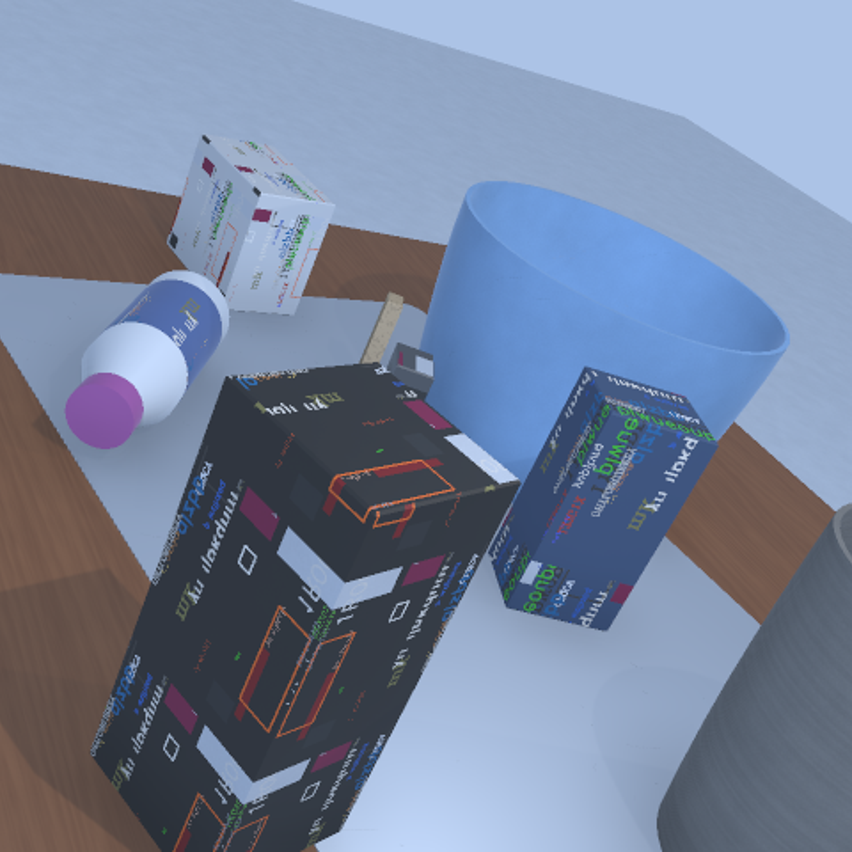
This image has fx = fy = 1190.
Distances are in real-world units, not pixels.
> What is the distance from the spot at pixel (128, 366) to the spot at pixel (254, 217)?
0.181 m.
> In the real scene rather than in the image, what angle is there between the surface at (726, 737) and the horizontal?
87°.
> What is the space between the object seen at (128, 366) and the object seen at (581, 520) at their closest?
0.161 m.
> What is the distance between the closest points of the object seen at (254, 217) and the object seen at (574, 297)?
0.073 m.
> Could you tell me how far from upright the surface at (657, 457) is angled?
0°.
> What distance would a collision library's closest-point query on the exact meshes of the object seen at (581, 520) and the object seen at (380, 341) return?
0.137 m.
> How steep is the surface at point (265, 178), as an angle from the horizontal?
0°.
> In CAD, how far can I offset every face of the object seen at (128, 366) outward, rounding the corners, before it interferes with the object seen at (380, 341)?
0.082 m.
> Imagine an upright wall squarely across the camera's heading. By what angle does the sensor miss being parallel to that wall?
26°.
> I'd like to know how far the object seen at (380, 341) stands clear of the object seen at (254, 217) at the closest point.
0.070 m.
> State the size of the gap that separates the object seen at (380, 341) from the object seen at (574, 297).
0.015 m.
